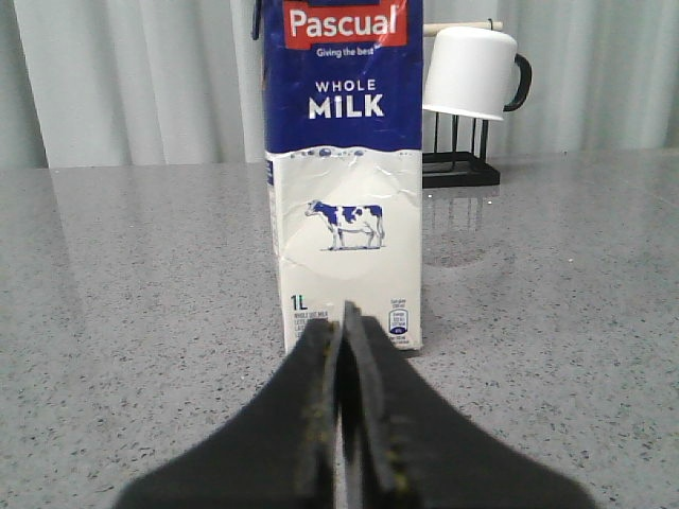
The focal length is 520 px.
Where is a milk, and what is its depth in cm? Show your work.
Pixel: (343, 64)
Edge pixels: (268, 174), (420, 174)
Apparent span = 420 - 268 = 152 px
True span ~ 7.4 cm
Depth = focal length * true span / apparent span = 520 * 7.4 / 152 = 25.3 cm
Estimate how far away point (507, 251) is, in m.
0.428
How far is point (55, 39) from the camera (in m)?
0.696
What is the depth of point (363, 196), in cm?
25.7
